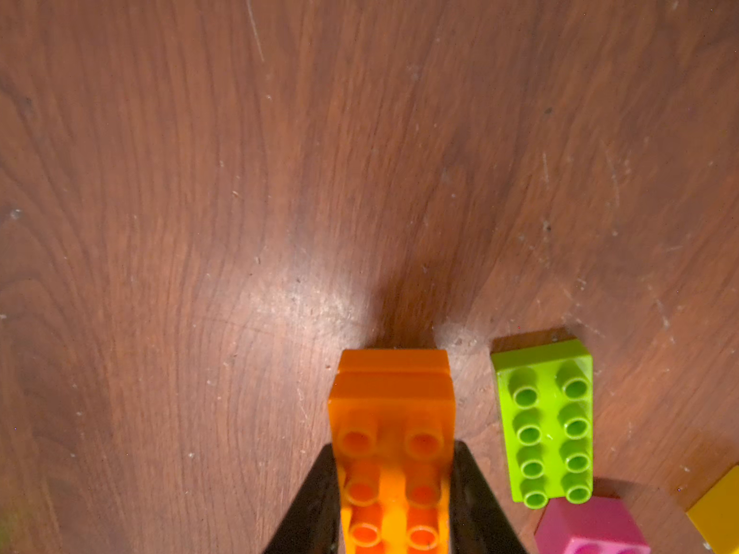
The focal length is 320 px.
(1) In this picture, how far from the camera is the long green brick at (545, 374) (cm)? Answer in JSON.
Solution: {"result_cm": 10.8}
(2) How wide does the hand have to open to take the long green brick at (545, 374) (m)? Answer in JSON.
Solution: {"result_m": 0.030}
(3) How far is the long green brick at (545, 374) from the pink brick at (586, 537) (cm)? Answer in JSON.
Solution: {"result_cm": 7.2}
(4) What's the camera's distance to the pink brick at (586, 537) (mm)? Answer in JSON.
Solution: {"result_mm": 126}
